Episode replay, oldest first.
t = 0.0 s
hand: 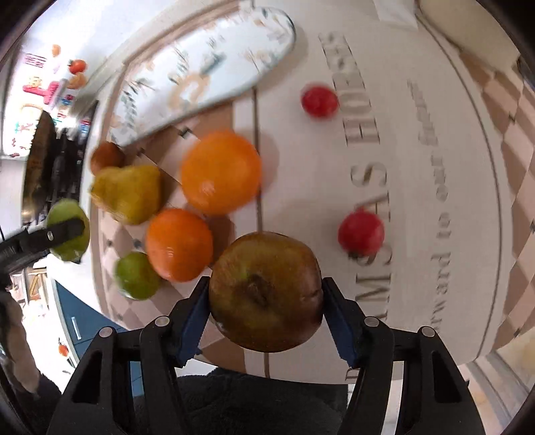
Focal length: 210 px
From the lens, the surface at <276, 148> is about 159mm away.
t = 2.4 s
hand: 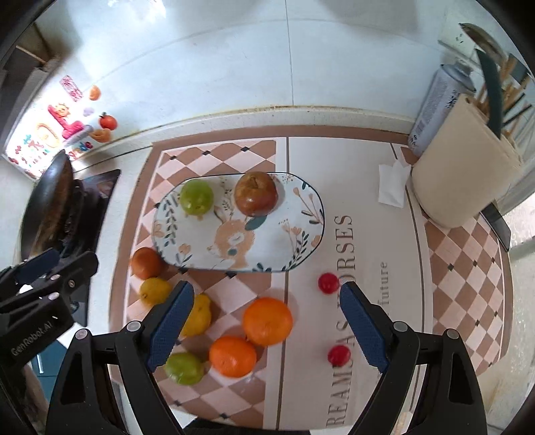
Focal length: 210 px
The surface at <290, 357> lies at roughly 246mm from the camera.
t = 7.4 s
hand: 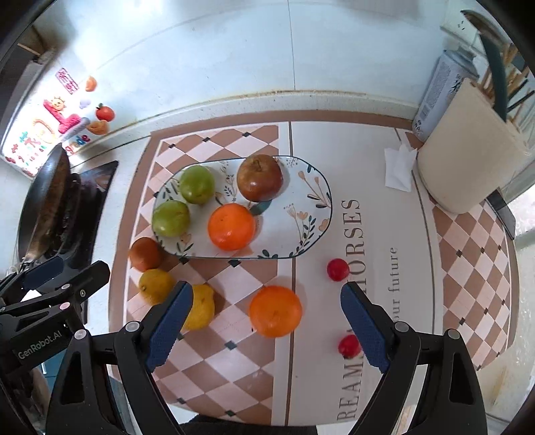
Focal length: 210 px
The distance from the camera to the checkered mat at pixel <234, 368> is 237mm.
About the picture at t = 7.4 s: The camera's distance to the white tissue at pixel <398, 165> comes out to 285mm.
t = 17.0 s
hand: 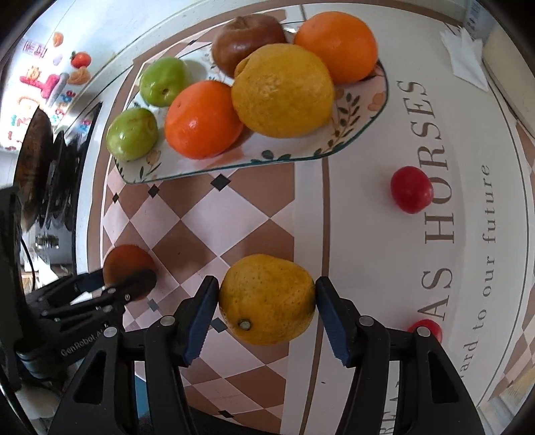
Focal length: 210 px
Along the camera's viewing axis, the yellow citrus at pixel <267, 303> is 86mm out.
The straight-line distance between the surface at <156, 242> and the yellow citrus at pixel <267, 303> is 146mm.
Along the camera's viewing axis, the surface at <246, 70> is 83mm out.
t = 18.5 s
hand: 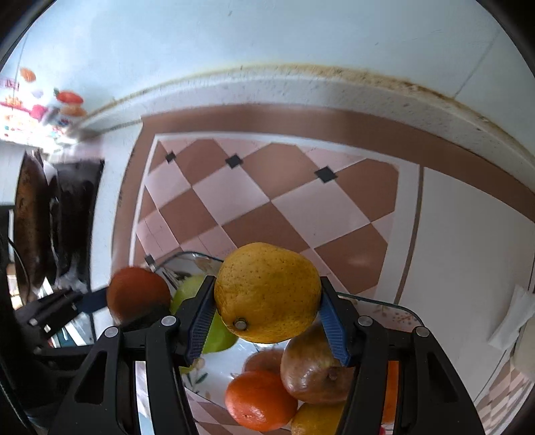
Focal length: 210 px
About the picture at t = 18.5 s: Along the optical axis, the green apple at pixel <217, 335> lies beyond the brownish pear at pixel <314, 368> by 30mm.
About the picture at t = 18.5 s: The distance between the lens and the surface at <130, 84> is 154mm.
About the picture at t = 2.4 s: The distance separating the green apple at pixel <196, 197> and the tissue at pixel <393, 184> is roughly 325mm.
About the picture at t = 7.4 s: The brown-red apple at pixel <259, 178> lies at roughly 257mm from the camera.
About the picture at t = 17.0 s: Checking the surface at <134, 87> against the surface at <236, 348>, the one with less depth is the surface at <236, 348>.
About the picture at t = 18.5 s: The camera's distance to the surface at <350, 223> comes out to 151mm.
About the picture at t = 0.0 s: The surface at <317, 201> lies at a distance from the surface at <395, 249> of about 69mm.
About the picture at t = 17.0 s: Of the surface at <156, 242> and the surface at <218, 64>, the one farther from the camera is the surface at <156, 242>.
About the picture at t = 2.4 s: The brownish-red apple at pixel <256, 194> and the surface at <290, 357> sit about 233mm from each other.
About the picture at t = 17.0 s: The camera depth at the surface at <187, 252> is 170mm.
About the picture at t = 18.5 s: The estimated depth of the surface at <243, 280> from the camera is 92mm.
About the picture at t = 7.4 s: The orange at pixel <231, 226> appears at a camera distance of 245mm.
